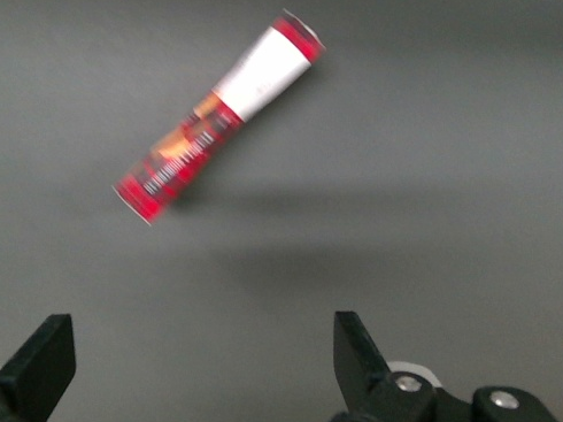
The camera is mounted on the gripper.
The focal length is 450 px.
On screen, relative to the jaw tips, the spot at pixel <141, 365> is lower.
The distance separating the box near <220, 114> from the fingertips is 23.1 cm.
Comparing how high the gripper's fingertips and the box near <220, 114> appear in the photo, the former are lower.
